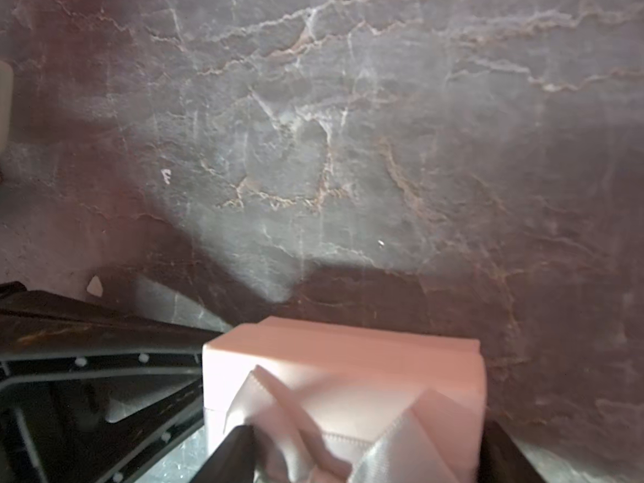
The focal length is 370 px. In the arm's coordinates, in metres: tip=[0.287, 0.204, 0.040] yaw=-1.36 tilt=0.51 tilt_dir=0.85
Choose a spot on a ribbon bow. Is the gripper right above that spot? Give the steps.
Ribbon bow: pixel (374, 464)
Spot straight below the gripper: (361, 449)
Error right in the image ≈ 0.007 m
Error up in the image ≈ 0.005 m, after correcting for the viewing angle (in raw pixels, the point is below the landing spot)
Image right, in the arm's axes = (cos(yaw), sin(yaw)) = (cos(-1.36), sin(-1.36)) = (0.209, -0.978)
Image up, in the arm's axes = (-sin(yaw), cos(yaw)) = (0.978, 0.209)
Move = error right × image right + error up × image up = 0.007 × (0.209, -0.978) + 0.005 × (0.978, 0.209) = (0.006, -0.006) m
Target = tip + move = (0.287, 0.204) + (0.006, -0.006) = (0.293, 0.198) m
Length of the move = √(0.006² + (-0.006)²) = 0.008 m
Lined up (within 0.02 m)? 0.008 < 0.02, so yes
